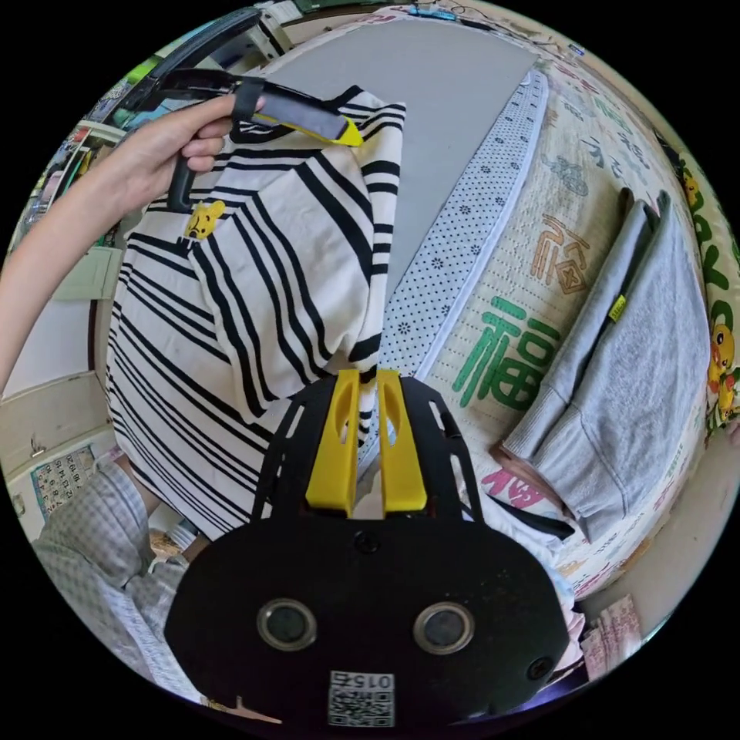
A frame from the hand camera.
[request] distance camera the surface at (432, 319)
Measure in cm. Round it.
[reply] approx. 28 cm
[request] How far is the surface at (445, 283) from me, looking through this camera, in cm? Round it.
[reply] approx. 27 cm
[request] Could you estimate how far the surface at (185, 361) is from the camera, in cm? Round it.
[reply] approx. 34 cm
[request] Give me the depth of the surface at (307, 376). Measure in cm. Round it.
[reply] approx. 31 cm
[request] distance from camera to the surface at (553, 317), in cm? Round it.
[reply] approx. 25 cm
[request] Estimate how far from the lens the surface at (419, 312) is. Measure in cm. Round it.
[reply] approx. 29 cm
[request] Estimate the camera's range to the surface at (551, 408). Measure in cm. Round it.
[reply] approx. 23 cm
